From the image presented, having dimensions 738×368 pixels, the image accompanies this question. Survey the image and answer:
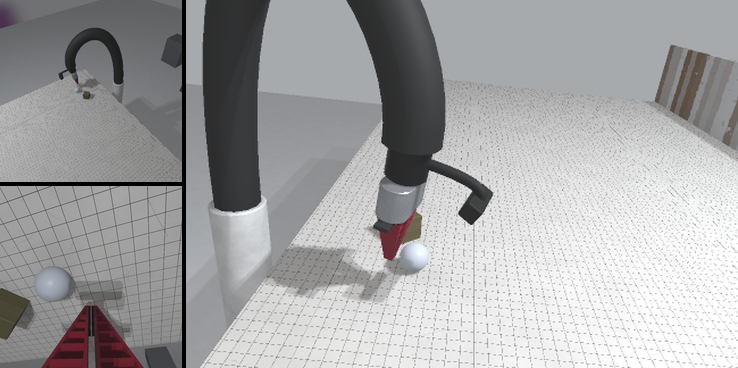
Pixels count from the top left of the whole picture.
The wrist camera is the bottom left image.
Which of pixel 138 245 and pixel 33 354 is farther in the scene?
pixel 33 354

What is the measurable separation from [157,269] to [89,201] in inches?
4.51

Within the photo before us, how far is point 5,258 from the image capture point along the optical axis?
0.157 m

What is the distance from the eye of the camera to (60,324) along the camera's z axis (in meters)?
0.222

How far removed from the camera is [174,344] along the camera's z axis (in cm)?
185.2

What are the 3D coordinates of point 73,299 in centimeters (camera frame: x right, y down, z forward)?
(-2.7, 3.4, 19.0)

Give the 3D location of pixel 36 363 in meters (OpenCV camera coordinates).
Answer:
(-0.984, 1.569, 2.253)

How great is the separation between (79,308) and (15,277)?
10.4 centimetres

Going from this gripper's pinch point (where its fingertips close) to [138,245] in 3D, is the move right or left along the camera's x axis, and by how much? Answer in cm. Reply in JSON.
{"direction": "right", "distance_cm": 5.5}

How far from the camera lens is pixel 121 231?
137 millimetres

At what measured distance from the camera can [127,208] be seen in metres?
0.125

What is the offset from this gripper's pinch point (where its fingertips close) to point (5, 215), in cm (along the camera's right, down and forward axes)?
(-9.1, -10.2, -0.8)

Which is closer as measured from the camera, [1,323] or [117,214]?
[117,214]

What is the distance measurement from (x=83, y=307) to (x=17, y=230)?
0.137 m

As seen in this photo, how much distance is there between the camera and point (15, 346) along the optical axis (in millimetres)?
264

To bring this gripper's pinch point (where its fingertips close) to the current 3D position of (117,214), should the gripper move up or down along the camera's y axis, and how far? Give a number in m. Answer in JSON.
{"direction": "up", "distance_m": 0.102}

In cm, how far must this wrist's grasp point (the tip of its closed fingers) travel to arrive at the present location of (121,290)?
6.2

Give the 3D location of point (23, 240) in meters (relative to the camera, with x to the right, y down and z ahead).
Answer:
(-0.079, -0.043, 0.145)

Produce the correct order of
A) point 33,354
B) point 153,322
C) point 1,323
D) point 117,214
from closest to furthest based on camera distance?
1. point 117,214
2. point 1,323
3. point 153,322
4. point 33,354

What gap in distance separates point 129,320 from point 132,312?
0.070 ft

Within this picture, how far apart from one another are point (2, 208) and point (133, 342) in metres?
0.292

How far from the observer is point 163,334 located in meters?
0.231

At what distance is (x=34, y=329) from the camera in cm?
23.1

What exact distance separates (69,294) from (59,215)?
0.106 meters

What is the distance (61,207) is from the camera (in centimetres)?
12.6

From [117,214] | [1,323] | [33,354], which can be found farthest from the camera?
[33,354]

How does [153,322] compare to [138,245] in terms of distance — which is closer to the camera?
[138,245]
